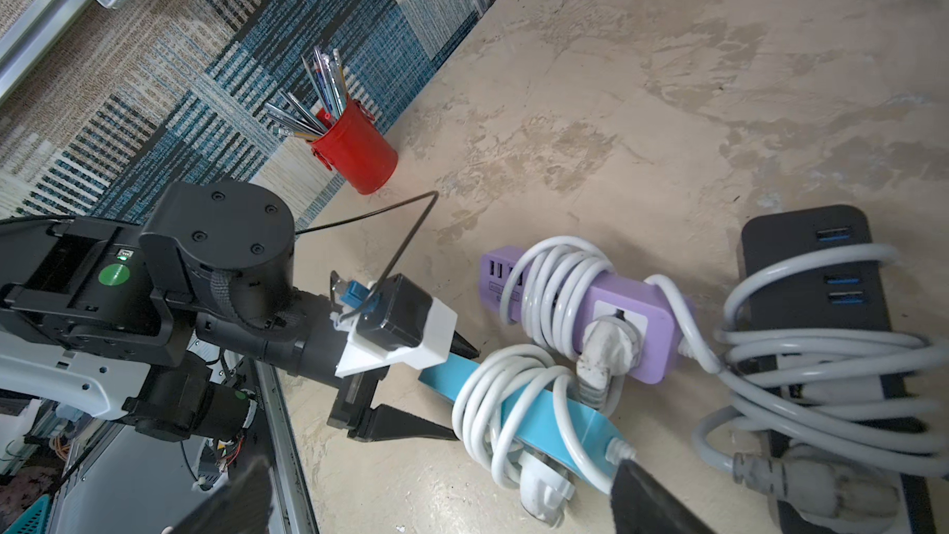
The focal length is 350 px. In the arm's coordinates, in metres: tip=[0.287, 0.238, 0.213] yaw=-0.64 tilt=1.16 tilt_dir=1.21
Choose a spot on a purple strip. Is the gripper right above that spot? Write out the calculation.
Purple strip: pixel (627, 305)
Going straight down, the gripper lands at: (603, 528)
Error right in the picture: about 0.054 m
Error up in the picture: about 0.106 m
Picture right, in the arm's axes = (cos(yaw), sin(yaw)) = (cos(-0.64), sin(-0.64)) = (0.802, -0.597)
Picture up, in the arm's axes = (-sin(yaw), cos(yaw)) = (0.597, 0.802)
Move = error right * picture right + error up * picture up = 0.054 * (0.802, -0.597) + 0.106 * (0.597, 0.802) = (0.107, 0.053) m
Target = tip + move = (0.287, 0.238) + (0.107, 0.053) = (0.394, 0.291) m
Distance to move = sqrt(0.107^2 + 0.053^2) = 0.119 m
Lined up (within 0.02 m)? 0.119 >= 0.02, so no
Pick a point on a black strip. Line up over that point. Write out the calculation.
Black strip: pixel (815, 257)
Going straight down, the gripper lands at: (603, 528)
Error right in the picture: about 0.140 m
Error up in the picture: about 0.100 m
Picture right, in the arm's axes = (cos(yaw), sin(yaw)) = (cos(-0.64), sin(-0.64)) = (0.802, -0.597)
Picture up, in the arm's axes = (-sin(yaw), cos(yaw)) = (0.597, 0.802)
Move = error right * picture right + error up * picture up = 0.140 * (0.802, -0.597) + 0.100 * (0.597, 0.802) = (0.172, -0.003) m
Target = tip + move = (0.287, 0.238) + (0.172, -0.003) = (0.459, 0.235) m
Distance to move = sqrt(0.172^2 + (-0.003)^2) = 0.172 m
Lined up to begin with (within 0.02 m)? 0.172 >= 0.02, so no
